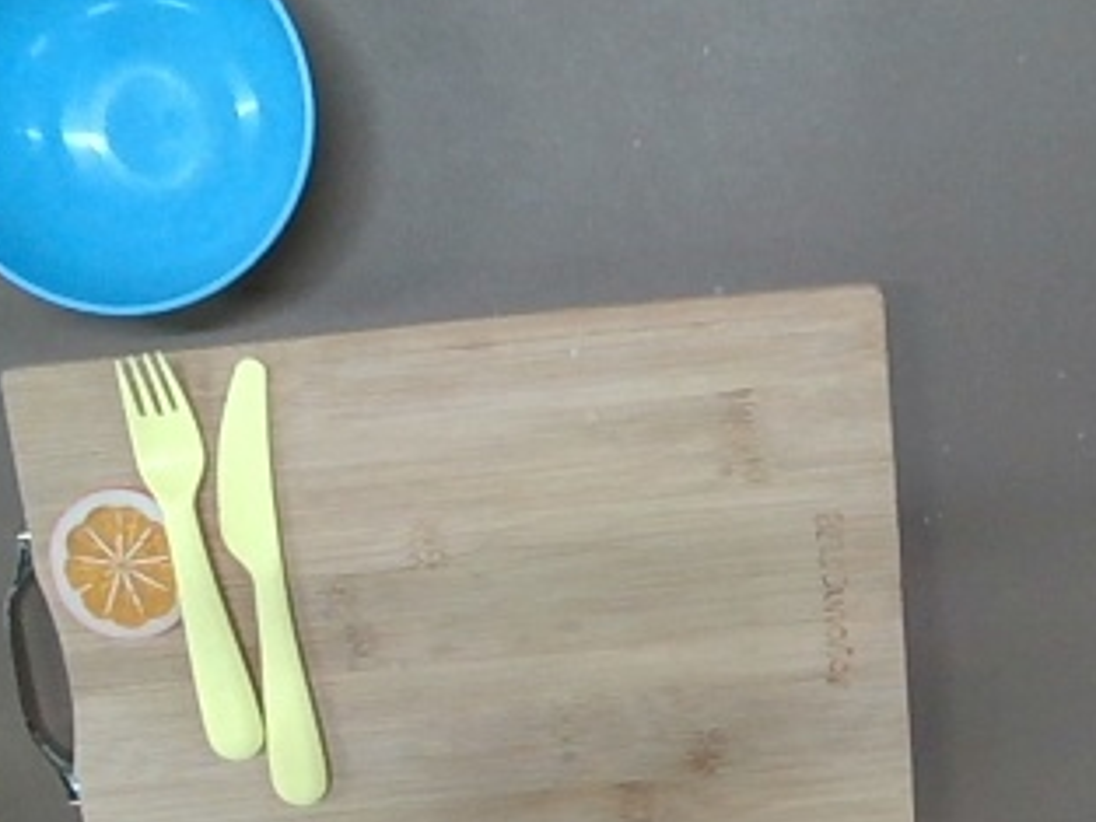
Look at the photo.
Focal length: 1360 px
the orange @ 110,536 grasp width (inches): 1.8
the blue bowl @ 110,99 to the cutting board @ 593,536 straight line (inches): 9.3
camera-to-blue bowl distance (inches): 19.0
